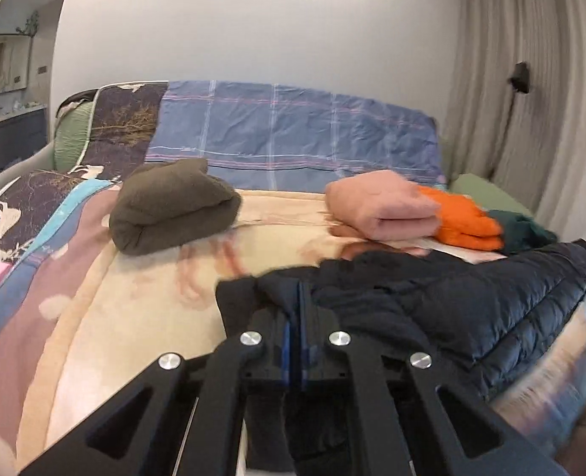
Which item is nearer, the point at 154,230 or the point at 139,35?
the point at 154,230

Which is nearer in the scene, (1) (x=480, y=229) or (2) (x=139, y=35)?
(1) (x=480, y=229)

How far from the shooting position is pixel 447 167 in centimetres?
141.8

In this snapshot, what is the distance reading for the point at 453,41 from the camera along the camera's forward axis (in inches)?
45.88

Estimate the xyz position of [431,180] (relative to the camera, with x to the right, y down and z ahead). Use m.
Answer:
(0.745, -0.299, 1.238)

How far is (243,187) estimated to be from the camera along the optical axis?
1006 mm

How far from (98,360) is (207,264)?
244mm

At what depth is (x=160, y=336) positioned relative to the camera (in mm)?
293

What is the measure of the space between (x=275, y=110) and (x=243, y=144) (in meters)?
0.232

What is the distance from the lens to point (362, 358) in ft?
0.234

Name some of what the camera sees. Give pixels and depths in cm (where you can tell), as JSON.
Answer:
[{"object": "dark navy quilted jacket", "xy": [463, 299]}, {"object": "orange jacket", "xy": [467, 219], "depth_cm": 55.7}, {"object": "blue plaid quilt", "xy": [293, 129], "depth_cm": 113.9}]

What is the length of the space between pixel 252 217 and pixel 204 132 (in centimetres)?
55.5

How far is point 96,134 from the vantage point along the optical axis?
3.105ft

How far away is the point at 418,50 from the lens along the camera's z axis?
1.198 m

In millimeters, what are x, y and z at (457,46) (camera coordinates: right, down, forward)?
(1172, -1331, 1182)

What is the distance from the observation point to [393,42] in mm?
1160

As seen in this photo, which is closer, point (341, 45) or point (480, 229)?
point (480, 229)

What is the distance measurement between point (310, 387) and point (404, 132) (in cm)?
146.1
